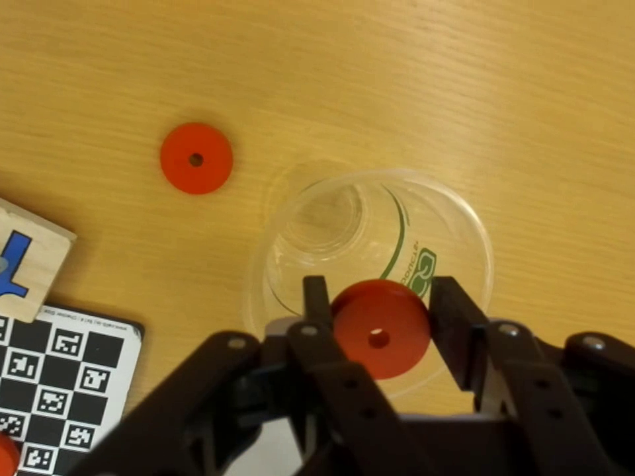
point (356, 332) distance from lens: 16.8 centimetres
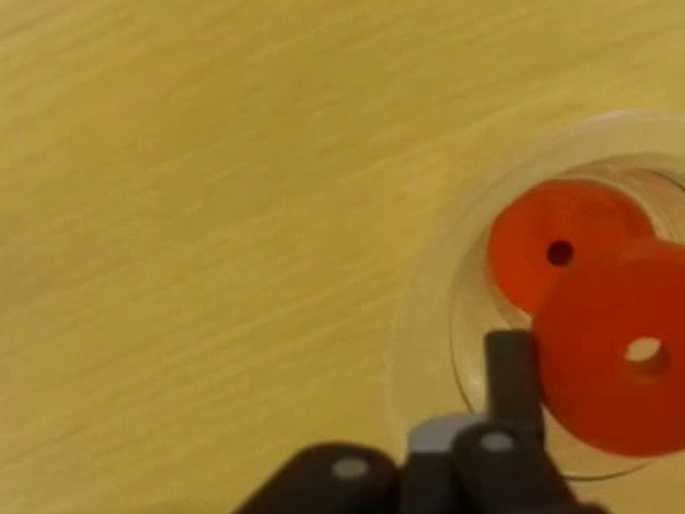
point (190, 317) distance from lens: 28.4 centimetres
